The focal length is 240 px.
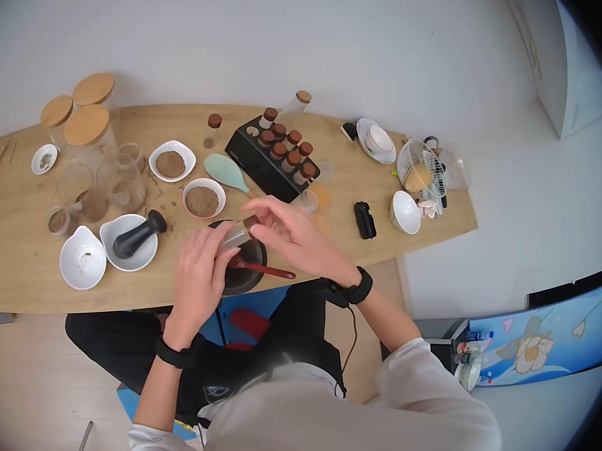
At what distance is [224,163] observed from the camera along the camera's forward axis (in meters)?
0.53

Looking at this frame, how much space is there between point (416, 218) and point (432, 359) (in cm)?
54.0

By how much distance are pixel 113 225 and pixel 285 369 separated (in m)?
0.45

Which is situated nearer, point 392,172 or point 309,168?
point 309,168

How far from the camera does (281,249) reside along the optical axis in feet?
1.01

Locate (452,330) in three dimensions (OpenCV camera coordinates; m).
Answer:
(0.835, 0.547, 1.010)

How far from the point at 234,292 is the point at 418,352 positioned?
33.7 cm

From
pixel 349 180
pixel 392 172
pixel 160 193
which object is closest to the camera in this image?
pixel 160 193

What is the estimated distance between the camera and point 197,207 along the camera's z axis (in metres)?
0.45

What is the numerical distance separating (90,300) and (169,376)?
0.25 metres

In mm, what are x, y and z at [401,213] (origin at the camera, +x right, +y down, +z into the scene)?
(326, -40, 729)

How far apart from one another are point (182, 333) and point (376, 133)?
0.81 metres

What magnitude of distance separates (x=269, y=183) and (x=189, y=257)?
301 millimetres

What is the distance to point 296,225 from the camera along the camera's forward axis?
0.32 meters

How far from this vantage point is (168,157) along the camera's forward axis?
1.480 feet

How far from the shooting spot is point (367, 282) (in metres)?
0.34

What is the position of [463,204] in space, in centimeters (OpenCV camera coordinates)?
(81.4, -10.3, 98.8)

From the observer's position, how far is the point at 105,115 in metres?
0.28

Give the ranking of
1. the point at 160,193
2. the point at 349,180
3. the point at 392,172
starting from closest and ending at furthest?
1. the point at 160,193
2. the point at 349,180
3. the point at 392,172

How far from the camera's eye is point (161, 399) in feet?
0.77

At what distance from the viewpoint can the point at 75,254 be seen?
12.13 inches
